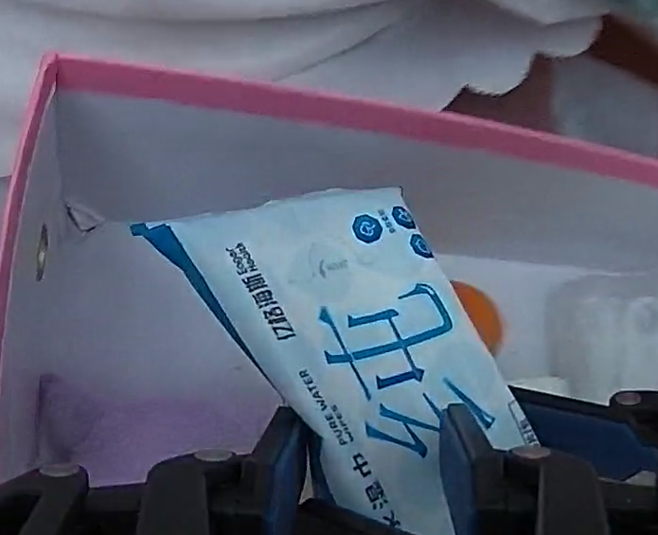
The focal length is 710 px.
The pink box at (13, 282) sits 168 millimetres from the camera.
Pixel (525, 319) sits 314 millimetres from the camera.
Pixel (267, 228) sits 161 millimetres from the camera.
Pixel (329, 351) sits 153 millimetres from the camera.
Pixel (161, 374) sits 260 millimetres from the camera.
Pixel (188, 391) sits 261 millimetres from the camera.
